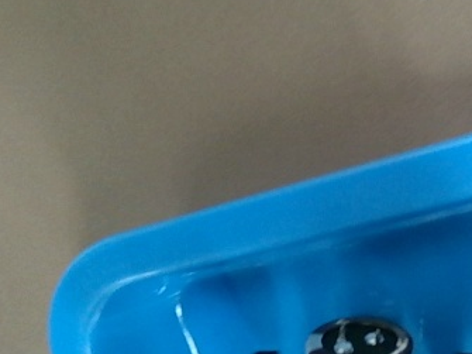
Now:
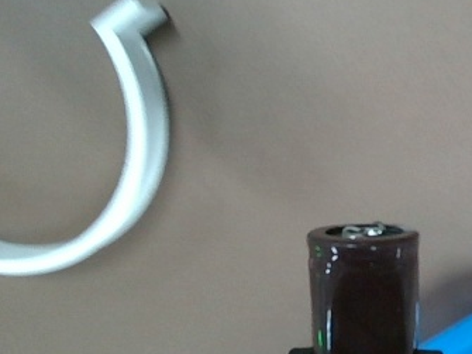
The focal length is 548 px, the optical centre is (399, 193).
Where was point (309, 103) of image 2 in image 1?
out of view
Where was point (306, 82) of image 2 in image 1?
out of view
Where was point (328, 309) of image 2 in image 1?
moved
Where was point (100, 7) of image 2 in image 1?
out of view
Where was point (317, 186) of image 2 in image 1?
out of view
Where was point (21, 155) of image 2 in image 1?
out of view
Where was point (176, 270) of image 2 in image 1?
out of view
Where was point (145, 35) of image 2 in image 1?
out of view
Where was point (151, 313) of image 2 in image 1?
out of view
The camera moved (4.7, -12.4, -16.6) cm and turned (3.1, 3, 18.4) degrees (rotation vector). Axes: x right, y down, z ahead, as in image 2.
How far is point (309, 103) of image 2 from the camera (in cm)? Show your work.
Same point in image 1: out of view, so can't triangulate
Depth ≈ 28.6 cm
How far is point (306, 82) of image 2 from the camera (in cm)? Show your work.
Same point in image 1: out of view, so can't triangulate
Depth ≈ 28.4 cm
